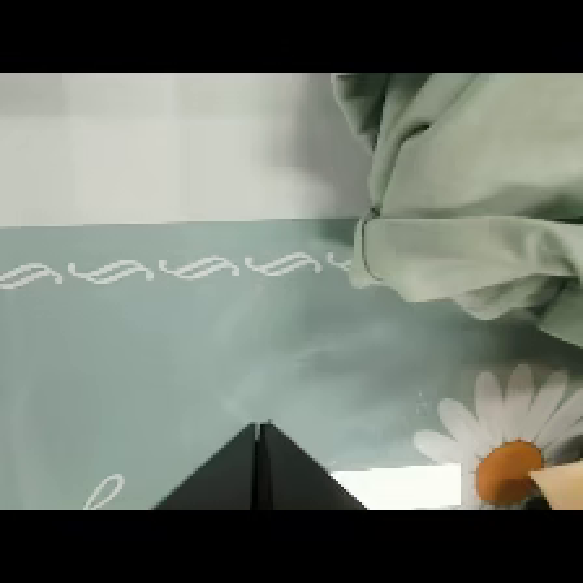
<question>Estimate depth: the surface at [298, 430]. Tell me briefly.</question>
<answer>It's roughly 30.0cm from the lens.</answer>
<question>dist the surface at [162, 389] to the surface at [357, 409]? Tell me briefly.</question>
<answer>It comes to 9.8cm.</answer>
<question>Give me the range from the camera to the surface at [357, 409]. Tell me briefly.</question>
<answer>About 30.1cm from the camera.</answer>
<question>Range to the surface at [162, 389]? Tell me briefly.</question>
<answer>Roughly 28.2cm.</answer>
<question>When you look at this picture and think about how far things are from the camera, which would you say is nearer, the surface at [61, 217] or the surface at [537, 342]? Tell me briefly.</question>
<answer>The surface at [61, 217], I think.</answer>
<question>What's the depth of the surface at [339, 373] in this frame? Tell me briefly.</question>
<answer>About 29.4cm.</answer>
